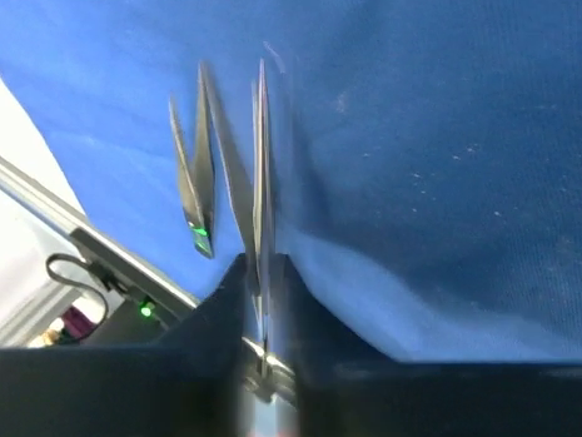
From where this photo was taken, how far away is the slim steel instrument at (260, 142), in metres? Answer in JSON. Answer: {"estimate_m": 0.123}
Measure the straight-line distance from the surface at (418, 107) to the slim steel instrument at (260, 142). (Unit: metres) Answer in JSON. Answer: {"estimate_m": 0.049}
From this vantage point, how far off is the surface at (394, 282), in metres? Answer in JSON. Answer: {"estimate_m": 0.136}
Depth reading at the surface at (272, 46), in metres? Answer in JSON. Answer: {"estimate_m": 0.095}
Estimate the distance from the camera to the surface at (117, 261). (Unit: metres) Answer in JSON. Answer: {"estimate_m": 0.363}
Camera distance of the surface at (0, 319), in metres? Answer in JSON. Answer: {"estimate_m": 0.638}
